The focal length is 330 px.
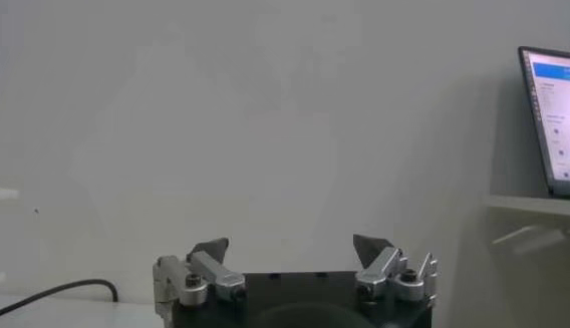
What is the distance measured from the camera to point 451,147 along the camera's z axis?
58.1cm

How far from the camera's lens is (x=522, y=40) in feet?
1.980

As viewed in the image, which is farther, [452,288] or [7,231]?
[452,288]

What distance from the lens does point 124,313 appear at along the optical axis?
1.525ft

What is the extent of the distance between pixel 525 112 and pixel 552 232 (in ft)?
0.751

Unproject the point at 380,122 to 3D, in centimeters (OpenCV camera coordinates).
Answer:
(16.3, -7.0, 56.6)

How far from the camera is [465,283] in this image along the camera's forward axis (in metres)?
0.576

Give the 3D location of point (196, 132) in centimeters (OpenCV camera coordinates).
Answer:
(-14.3, -5.0, 53.4)

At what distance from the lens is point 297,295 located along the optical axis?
0.149 metres

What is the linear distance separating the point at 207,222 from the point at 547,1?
72.5 centimetres

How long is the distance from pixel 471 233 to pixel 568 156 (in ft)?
0.612

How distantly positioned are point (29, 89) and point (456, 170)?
717 millimetres

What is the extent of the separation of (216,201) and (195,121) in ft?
0.434

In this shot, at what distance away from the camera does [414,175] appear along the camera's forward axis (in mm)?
571

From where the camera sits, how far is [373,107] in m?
0.565

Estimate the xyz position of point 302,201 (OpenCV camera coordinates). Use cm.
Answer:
(2.9, 6.2, 55.0)

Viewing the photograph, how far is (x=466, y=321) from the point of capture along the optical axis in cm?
57.2

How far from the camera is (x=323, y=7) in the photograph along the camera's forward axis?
56.1 centimetres

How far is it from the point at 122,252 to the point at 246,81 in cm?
33.7
